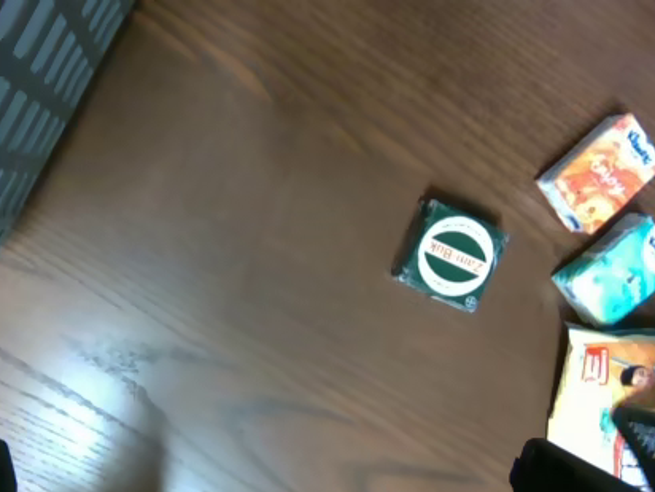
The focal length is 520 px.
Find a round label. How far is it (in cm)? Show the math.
Position in the image: (455, 247)
Opposite edges: (456, 217), (456, 295)
Apparent size = 295 - 217 = 78 px
True size ~ 5.5 cm
Depth = focal length * true size / apparent size = 520 * 5.5 / 78 = 36.7 cm
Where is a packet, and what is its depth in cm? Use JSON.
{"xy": [643, 368], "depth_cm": 39.9}
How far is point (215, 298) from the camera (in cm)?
37.8
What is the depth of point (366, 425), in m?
0.401
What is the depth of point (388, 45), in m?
0.366
